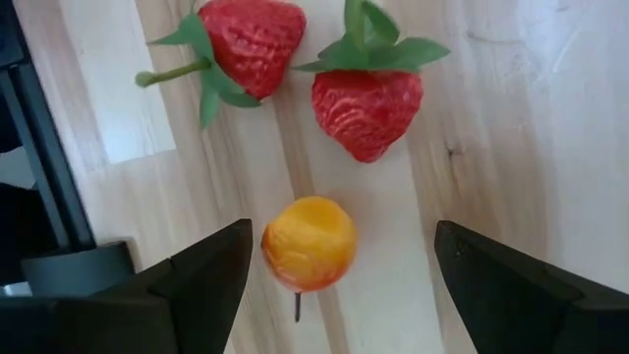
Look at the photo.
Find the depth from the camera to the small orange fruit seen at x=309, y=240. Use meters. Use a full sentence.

Along the camera's viewing axis, the small orange fruit seen at x=309, y=240 is 0.096 meters out.

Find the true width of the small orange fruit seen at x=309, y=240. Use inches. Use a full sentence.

The estimated width of the small orange fruit seen at x=309, y=240 is 1.2 inches.

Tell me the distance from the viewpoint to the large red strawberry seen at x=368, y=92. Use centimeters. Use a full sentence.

The camera sees the large red strawberry seen at x=368, y=92 at a depth of 8.1 centimeters.

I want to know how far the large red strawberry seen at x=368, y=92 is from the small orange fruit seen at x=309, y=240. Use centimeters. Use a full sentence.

Taking depth into account, the large red strawberry seen at x=368, y=92 and the small orange fruit seen at x=309, y=240 are 4.6 centimeters apart.

